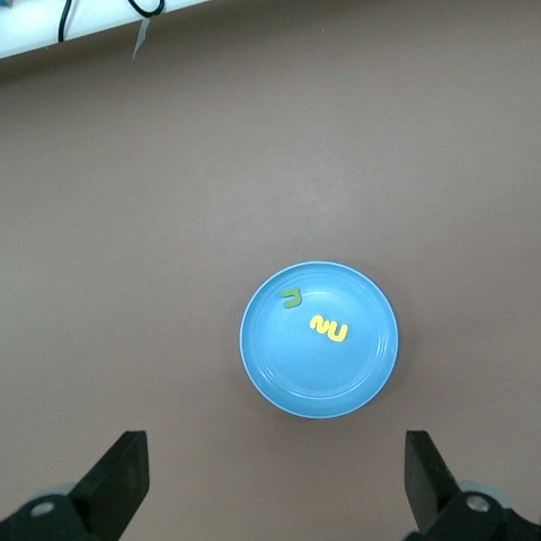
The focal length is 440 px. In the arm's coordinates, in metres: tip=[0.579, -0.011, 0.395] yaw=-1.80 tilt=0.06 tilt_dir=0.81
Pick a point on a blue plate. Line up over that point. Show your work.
Blue plate: at (318, 333)
Where the gripper would land: (313, 305)
Gap right in the image: about 0.006 m
Gap up in the image: about -0.035 m
Image right, in the arm's axes = (cos(yaw), sin(yaw)) = (cos(-1.80), sin(-1.80)) = (-0.227, -0.974)
Image up, in the arm's axes = (-sin(yaw), cos(yaw)) = (0.974, -0.227)
Move = gap right * image right + gap up * image up = 0.006 * (-0.227, -0.974) + (-0.035) * (0.974, -0.227) = (-0.035, 0.002) m
Goal = tip + move = (0.579, -0.011) + (-0.035, 0.002) = (0.544, -0.009) m
Length of the move = sqrt((-0.035)^2 + 0.002^2) = 0.035 m
Lined up before the move (within 0.02 m)? 0.035 >= 0.02, so no
